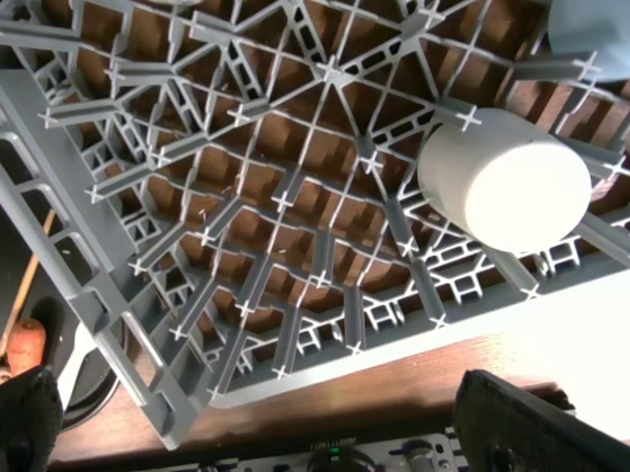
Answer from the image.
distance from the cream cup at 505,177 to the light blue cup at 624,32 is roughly 8.4 cm
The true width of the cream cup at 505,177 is 6.3 cm.
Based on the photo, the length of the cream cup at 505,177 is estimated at 9.8 cm.
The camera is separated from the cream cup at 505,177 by 20.4 cm.
